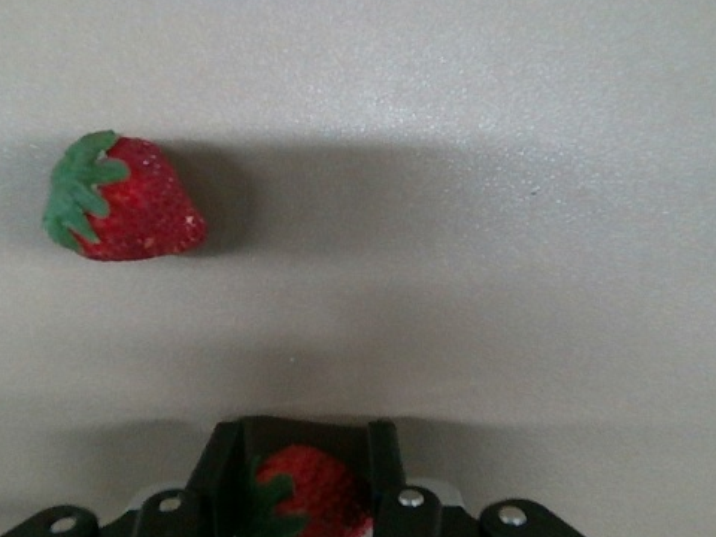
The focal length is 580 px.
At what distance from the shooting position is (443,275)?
152 millimetres

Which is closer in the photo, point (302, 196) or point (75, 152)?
point (75, 152)

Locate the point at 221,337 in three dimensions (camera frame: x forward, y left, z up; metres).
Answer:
(0.156, 0.037, -0.019)

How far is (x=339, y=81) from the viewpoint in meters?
0.145

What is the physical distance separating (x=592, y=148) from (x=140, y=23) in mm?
120

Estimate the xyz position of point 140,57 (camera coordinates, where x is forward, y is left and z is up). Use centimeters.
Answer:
(14.5, 5.6, 5.4)

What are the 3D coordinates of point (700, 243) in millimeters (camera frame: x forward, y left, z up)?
(150, -88, 6)

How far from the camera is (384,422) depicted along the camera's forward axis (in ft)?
0.516

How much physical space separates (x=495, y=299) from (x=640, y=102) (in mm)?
61

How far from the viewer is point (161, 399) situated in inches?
6.28

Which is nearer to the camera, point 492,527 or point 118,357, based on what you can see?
point 492,527

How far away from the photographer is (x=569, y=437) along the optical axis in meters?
0.159

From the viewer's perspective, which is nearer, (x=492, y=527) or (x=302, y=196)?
(x=492, y=527)

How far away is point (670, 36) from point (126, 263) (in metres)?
0.151

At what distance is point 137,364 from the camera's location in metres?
0.158

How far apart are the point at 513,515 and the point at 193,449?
91 mm

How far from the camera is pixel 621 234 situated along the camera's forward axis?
0.491ft

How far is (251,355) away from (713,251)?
12.4 centimetres

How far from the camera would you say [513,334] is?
15.5cm

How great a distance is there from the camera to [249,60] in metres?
0.145

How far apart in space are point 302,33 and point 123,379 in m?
0.105
